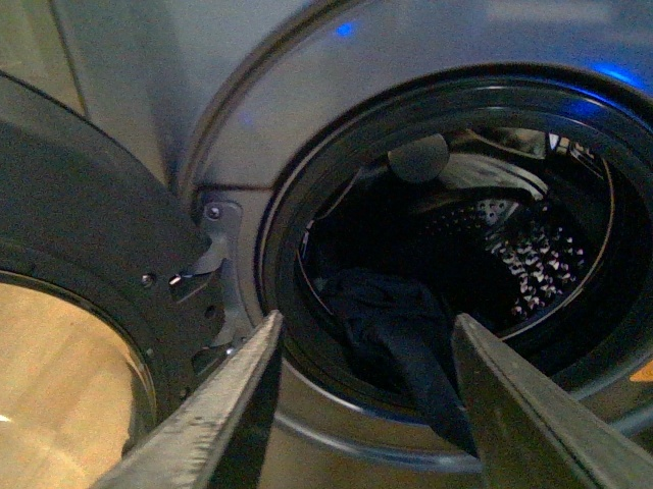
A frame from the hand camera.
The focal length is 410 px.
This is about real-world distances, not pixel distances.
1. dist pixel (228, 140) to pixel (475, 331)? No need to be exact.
around 24 cm
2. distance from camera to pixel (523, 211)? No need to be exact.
around 74 cm
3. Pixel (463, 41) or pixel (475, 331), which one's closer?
pixel (475, 331)
